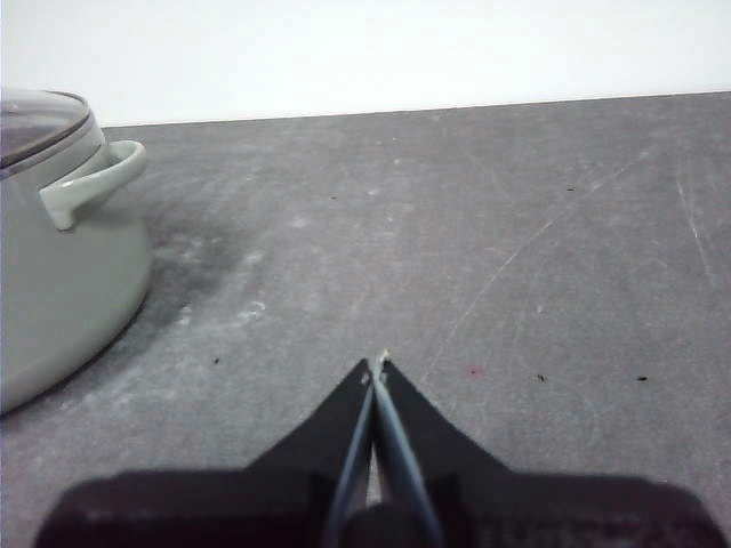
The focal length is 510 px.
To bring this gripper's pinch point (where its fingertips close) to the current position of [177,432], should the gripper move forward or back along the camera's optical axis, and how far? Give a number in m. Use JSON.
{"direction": "forward", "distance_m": 0.145}

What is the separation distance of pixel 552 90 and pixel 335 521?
0.74 m

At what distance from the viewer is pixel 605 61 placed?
67.6 centimetres

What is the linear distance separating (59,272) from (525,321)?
0.27 meters

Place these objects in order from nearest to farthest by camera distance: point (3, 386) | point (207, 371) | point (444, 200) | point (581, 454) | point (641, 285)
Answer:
1. point (581, 454)
2. point (3, 386)
3. point (207, 371)
4. point (641, 285)
5. point (444, 200)

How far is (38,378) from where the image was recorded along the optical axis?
0.928 feet

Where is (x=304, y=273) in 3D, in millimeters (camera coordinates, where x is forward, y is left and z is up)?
(402, 55, -1)

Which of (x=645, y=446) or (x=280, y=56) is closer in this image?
(x=645, y=446)

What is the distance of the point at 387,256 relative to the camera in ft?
1.35

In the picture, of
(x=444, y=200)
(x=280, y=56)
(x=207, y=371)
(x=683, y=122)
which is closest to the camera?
(x=207, y=371)

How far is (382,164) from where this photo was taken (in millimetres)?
576

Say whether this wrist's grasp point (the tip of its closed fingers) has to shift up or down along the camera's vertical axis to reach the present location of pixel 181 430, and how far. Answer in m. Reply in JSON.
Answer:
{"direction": "down", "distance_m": 0.060}

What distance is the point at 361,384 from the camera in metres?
0.11

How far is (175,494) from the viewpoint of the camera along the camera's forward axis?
0.176 feet

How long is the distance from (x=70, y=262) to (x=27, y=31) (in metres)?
0.67

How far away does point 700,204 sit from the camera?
1.419 feet

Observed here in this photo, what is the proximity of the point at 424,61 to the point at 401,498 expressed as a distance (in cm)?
70.2

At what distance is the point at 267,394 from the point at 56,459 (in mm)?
111

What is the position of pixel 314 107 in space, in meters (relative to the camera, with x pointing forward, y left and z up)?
(0.764, 0.089, 0.244)

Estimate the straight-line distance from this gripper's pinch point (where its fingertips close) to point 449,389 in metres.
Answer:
0.16

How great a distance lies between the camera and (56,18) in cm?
73.4

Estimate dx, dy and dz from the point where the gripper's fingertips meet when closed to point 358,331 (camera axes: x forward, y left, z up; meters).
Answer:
(0.202, 0.011, -0.013)

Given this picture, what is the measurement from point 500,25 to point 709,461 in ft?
1.96

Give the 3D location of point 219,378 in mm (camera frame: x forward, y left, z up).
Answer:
(310, 93, -64)

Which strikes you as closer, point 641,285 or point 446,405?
point 446,405

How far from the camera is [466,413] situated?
10.67 inches
